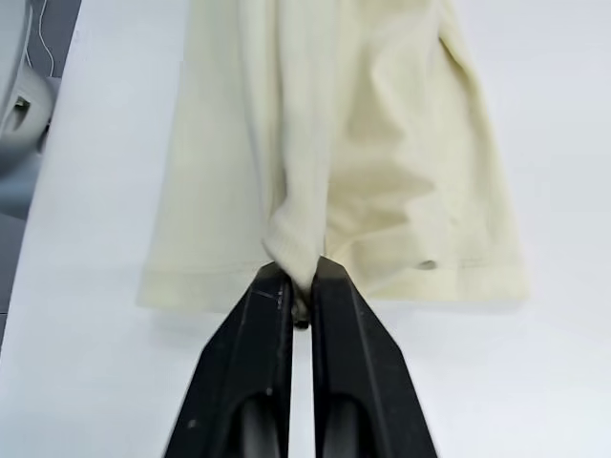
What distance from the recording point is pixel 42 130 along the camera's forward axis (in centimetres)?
19.6

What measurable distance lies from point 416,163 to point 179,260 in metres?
0.131

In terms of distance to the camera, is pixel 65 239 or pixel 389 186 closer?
pixel 389 186

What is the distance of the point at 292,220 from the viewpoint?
0.080 metres

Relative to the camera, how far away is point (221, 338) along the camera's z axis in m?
0.063

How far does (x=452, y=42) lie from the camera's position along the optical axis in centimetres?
15.5

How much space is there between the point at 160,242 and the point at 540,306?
0.641ft

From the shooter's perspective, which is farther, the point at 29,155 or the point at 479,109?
the point at 29,155

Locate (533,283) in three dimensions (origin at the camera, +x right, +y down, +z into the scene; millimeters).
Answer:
(105, 18, 133)

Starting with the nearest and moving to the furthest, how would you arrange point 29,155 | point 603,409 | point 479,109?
point 603,409 < point 479,109 < point 29,155

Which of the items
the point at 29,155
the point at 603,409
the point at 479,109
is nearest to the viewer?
the point at 603,409

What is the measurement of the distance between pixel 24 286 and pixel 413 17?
0.273m

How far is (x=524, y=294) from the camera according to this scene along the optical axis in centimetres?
13.3

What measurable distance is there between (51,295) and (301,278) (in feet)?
0.586

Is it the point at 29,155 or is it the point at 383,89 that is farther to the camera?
the point at 29,155

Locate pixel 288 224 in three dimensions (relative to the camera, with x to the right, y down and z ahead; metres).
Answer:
(-0.004, -0.006, 0.079)

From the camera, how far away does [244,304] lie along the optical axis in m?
0.067

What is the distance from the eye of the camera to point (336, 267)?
75mm

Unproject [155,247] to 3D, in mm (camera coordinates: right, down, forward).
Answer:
(-86, 1, 167)

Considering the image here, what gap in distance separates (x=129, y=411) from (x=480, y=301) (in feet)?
0.589

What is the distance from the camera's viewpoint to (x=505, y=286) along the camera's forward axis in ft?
0.431

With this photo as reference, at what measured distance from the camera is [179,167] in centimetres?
17.7

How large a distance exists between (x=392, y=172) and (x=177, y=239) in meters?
0.121
